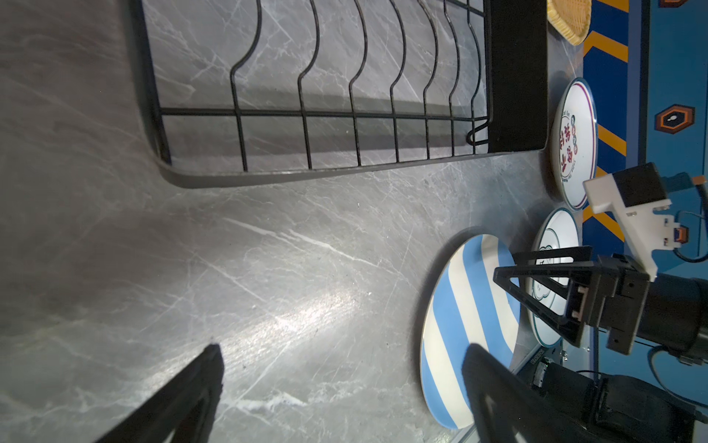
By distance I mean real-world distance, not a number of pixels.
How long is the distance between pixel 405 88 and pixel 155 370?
0.25 m

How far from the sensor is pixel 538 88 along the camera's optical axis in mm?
217

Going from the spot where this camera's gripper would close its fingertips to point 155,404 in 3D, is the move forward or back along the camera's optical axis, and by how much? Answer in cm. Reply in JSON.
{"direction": "back", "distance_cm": 3.1}

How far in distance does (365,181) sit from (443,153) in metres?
0.10

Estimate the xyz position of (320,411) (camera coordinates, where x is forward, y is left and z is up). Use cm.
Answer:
(18.5, 1.9, -13.6)

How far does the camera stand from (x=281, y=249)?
16.2 cm

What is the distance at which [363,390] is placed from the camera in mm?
207

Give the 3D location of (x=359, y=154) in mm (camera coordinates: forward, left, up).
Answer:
(191, -10, 45)

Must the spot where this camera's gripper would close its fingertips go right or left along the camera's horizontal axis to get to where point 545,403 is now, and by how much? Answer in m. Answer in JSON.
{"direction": "right", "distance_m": 0.055}

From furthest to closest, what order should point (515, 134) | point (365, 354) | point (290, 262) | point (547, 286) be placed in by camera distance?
point (547, 286) > point (515, 134) > point (365, 354) > point (290, 262)

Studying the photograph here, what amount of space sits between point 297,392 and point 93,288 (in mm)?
132

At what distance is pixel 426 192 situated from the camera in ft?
0.78

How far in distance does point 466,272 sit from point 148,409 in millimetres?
286

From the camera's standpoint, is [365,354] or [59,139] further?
[365,354]

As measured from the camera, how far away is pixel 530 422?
6.7 centimetres

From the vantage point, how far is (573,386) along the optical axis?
35.8 centimetres

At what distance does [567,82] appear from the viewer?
17.14 inches

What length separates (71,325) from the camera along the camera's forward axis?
111 mm

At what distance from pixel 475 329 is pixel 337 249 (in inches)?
8.77

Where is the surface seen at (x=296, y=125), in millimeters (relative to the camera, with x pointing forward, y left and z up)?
(163, 33, 57)

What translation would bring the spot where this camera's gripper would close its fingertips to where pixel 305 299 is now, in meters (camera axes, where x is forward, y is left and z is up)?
(0.078, 0.029, -0.003)

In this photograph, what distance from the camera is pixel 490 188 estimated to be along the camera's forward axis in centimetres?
30.4

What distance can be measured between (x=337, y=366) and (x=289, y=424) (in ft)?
0.15

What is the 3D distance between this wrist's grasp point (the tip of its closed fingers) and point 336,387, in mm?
122

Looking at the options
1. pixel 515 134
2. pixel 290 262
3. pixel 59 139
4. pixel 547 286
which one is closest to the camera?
pixel 59 139

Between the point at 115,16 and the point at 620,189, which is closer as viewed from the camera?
the point at 115,16
